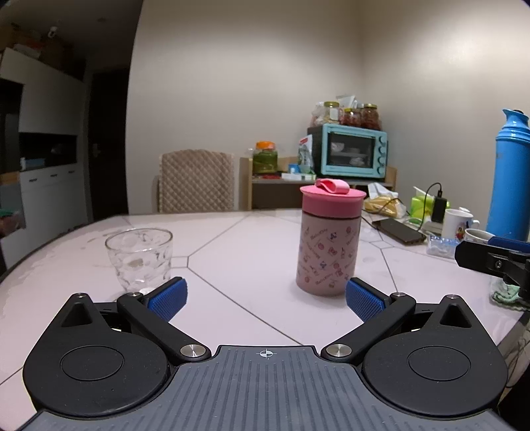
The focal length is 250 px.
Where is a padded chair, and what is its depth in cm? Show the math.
Position in the image: (195, 181)
Edge pixels: (158, 181), (236, 180)
Size in the image = sqrt((236 - 158)**2 + (181 - 180)**2) = 78 px
Real size ~ 43.3 cm
Distance = focal length * real size / size in the image = 250 * 43.3 / 78 = 138.8 cm
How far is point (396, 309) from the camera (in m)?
0.08
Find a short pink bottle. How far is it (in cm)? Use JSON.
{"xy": [328, 252], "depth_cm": 30.8}
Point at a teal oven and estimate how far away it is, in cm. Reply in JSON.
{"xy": [351, 151], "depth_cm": 134.3}
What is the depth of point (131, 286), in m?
0.26
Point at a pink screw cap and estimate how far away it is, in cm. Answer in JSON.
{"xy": [333, 196], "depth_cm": 29.1}
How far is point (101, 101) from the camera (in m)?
2.29
